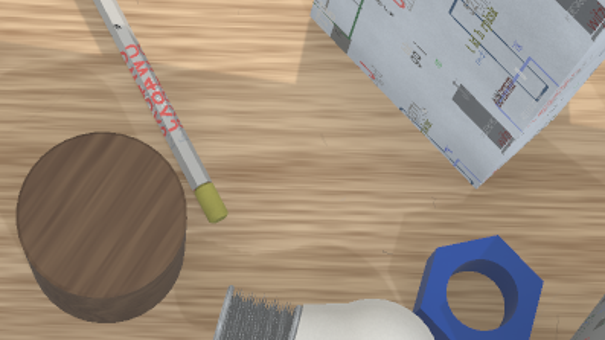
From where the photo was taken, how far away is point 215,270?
51.4 cm

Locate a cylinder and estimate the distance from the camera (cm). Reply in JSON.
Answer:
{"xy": [102, 226], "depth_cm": 46.4}

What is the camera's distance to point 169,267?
1.541 ft

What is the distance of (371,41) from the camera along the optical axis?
512 millimetres

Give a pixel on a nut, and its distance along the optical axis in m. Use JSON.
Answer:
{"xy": [505, 276], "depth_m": 0.509}

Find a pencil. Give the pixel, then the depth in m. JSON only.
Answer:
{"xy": [142, 70], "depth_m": 0.524}

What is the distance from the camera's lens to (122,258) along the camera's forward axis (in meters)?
0.462

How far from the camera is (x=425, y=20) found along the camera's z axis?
462 millimetres

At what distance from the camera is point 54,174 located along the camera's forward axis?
46.7 centimetres
